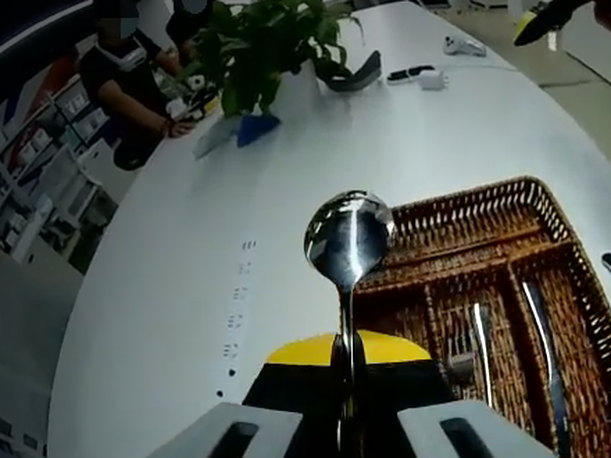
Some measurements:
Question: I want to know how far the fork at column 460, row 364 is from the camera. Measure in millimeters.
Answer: 214 millimetres

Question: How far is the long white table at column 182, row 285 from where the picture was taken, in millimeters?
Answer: 458 millimetres

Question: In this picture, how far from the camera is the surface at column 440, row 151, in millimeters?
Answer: 413 millimetres

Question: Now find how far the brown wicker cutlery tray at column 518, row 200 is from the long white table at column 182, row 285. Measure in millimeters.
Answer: 512 millimetres

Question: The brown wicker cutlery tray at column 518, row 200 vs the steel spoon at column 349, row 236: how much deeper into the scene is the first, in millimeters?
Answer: 147 millimetres

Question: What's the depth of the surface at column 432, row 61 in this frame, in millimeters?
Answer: 623 millimetres

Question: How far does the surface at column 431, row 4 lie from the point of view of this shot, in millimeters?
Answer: 1908 millimetres

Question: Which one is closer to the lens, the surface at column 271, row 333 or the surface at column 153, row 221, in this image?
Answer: the surface at column 271, row 333

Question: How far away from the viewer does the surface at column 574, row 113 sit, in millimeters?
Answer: 1150 millimetres

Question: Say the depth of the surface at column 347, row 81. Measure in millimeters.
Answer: 618 millimetres

